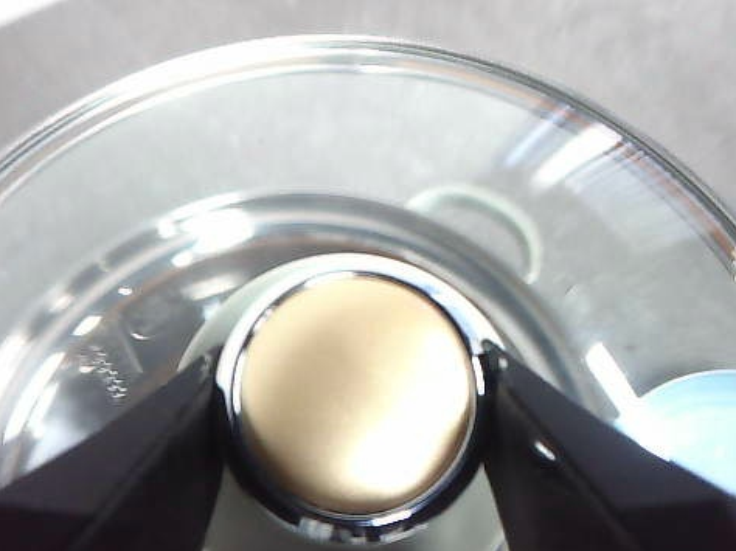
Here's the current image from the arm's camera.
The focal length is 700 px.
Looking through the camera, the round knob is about 10.6 cm away.
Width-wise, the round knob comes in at 3.5 cm.
